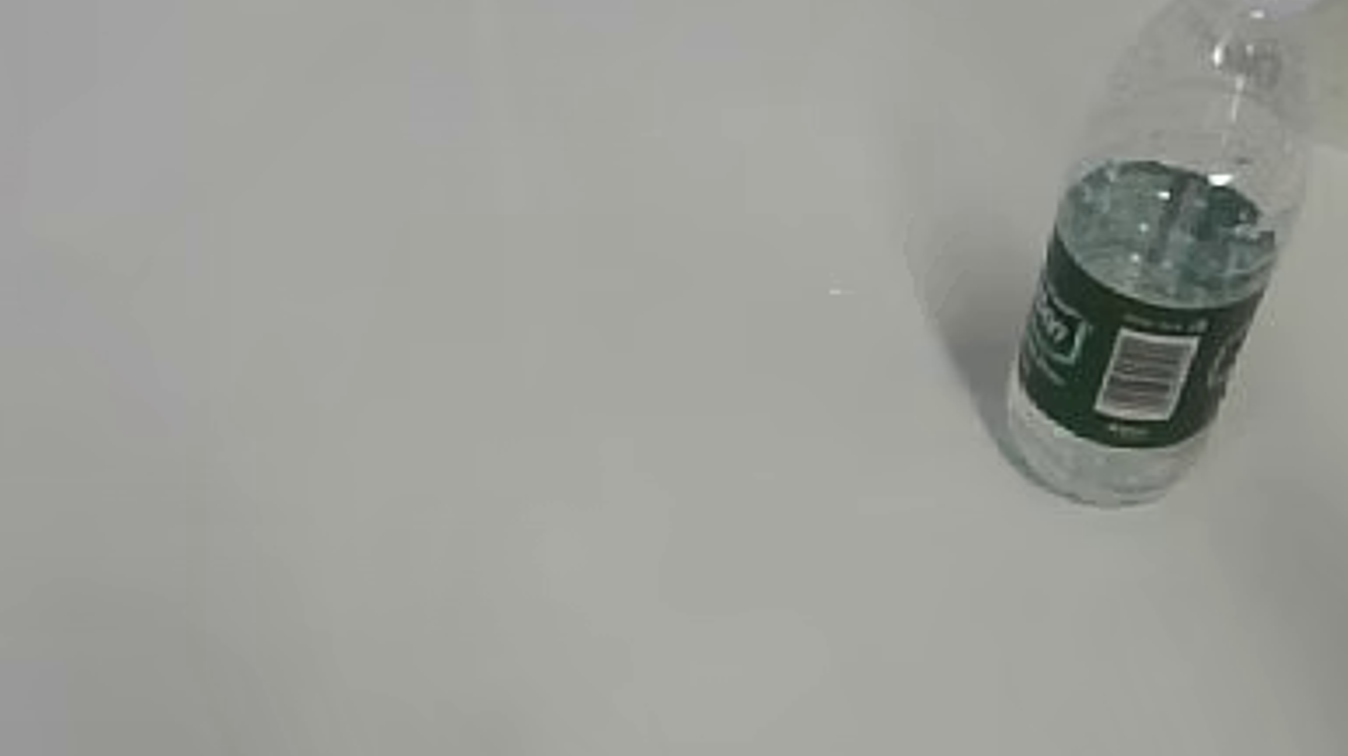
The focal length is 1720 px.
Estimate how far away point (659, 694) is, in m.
0.414
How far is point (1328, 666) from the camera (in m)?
0.436
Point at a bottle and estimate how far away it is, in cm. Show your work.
Pixel: (1181, 201)
Opposite edges: (1083, 152), (1289, 230)
Span in pixels = √((1289 − 1083)² + (230 − 152)²) = 220 px
True span ≈ 5.1 cm
Distance = focal length × true span ÷ span in pixels = 1720 × 5.1 ÷ 220 = 39.9 cm
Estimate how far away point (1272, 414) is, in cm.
50.0
